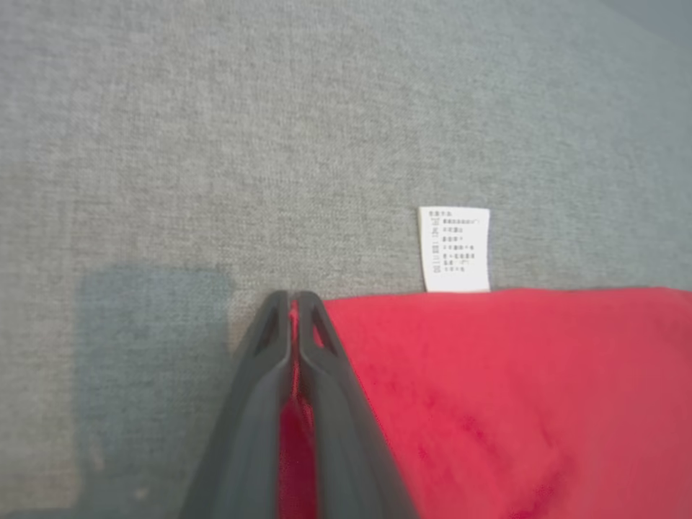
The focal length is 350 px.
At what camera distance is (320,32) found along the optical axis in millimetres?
120

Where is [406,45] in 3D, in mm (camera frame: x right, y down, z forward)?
(23, -82, 136)

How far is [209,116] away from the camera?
0.10m

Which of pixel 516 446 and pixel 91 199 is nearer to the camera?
pixel 91 199

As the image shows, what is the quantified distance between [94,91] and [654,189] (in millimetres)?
241

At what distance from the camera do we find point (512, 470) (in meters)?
0.11

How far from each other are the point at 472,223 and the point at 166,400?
110 millimetres

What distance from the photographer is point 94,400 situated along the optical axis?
0.07 m

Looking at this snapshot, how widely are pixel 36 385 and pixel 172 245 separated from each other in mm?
43

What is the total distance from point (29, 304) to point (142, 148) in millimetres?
47

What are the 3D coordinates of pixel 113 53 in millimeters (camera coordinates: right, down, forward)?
(-65, -58, 88)

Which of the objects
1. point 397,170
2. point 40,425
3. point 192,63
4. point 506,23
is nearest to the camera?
point 40,425

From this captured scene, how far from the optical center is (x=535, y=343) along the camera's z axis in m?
0.13

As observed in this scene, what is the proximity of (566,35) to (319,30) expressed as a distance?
5.86 inches

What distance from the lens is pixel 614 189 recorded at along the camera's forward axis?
0.17 meters

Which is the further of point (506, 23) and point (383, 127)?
point (506, 23)

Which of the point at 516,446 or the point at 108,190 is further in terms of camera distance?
the point at 516,446

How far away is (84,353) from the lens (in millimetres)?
74

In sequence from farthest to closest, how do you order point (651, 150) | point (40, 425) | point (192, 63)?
point (651, 150) > point (192, 63) > point (40, 425)

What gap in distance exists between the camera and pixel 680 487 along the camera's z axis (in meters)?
0.14

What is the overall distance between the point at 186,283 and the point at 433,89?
4.48 inches

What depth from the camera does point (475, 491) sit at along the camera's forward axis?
106 millimetres

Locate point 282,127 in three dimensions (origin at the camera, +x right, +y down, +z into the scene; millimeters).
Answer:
(-19, -41, 106)
